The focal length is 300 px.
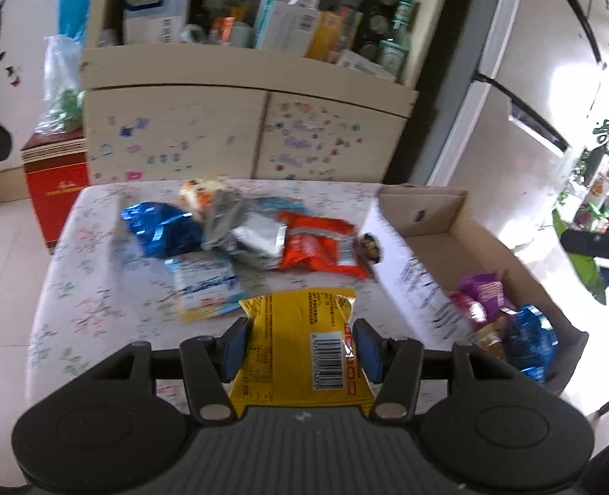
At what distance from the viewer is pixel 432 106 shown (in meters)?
0.521

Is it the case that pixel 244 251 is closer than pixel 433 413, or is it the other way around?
pixel 433 413

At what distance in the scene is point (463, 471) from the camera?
0.125 ft

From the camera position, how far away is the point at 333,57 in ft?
1.332

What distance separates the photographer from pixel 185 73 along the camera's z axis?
32.2 cm

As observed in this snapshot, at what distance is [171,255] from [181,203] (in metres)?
0.130

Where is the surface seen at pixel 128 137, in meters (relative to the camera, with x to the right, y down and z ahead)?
(-0.247, -0.156, 0.347)

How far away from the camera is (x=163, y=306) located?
24.5 cm

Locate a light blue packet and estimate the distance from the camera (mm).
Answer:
(205, 289), 252 mm

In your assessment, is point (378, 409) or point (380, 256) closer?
point (378, 409)

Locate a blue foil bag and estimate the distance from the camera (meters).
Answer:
[159,233], 0.254 meters

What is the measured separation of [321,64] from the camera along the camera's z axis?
1.249 ft

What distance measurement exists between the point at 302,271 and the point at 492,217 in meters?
0.589

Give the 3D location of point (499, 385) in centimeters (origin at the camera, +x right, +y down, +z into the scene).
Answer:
(5.2, 3.6, 6.0)

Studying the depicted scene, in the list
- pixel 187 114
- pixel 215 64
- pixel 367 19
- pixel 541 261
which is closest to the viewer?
pixel 215 64

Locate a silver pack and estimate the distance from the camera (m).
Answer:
(247, 233), 0.283 m

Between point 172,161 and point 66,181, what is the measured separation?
1.066 feet

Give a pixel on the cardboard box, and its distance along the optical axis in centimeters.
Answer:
[455, 221], 43.1 centimeters

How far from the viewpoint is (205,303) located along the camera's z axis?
24.6 centimetres

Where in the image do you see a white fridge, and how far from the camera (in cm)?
(507,125), 45.0 cm

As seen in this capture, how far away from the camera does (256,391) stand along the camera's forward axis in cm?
10.7

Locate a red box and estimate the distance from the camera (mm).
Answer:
(57, 177), 460 mm

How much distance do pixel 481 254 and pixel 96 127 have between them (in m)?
0.588
